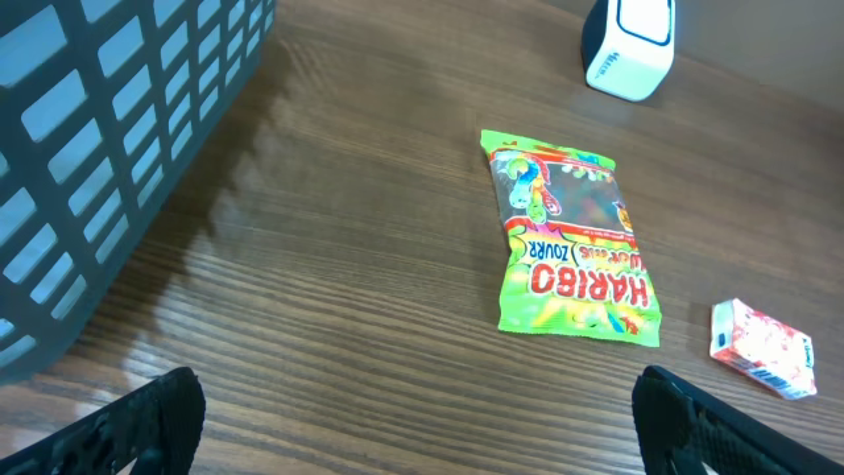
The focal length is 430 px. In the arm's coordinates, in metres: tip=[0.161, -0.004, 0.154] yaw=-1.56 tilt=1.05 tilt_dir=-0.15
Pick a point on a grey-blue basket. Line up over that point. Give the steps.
Grey-blue basket: at (127, 71)
Going straight down, the gripper lands at: (334, 461)
Offset right in the picture: about -0.113 m
Offset up in the picture: about 0.126 m
Picture right, in the arm's axes = (cos(yaw), sin(yaw)) = (cos(-1.56), sin(-1.56)) = (0.011, -1.000)
Picture up, in the arm's axes = (-sin(yaw), cos(yaw)) = (1.000, 0.011)
Move = offset right * picture right + offset up * picture up = -0.113 * (0.011, -1.000) + 0.126 * (1.000, 0.011) = (0.125, 0.114) m
New position = tip + move = (0.161, -0.004) + (0.125, 0.114) = (0.286, 0.110) m
Distance to move = sqrt(0.125^2 + 0.114^2) = 0.169 m
Lined up already (within 0.02 m)? 0.169 >= 0.02, so no
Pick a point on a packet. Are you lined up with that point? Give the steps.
Packet: at (578, 288)
Going straight down, the gripper lands at: (334, 461)
Offset right in the picture: about 0.163 m
Offset up in the picture: about 0.118 m
Picture right, in the arm's axes = (cos(yaw), sin(yaw)) = (cos(-1.56), sin(-1.56)) = (0.011, -1.000)
Picture up, in the arm's axes = (-sin(yaw), cos(yaw)) = (1.000, 0.011)
Move = offset right * picture right + offset up * picture up = 0.163 * (0.011, -1.000) + 0.118 * (1.000, 0.011) = (0.120, -0.162) m
New position = tip + move = (0.161, -0.004) + (0.120, -0.162) = (0.281, -0.166) m
Distance to move = sqrt(0.120^2 + (-0.162)^2) = 0.202 m
Lined up (within 0.02 m)? 0.202 >= 0.02, so no
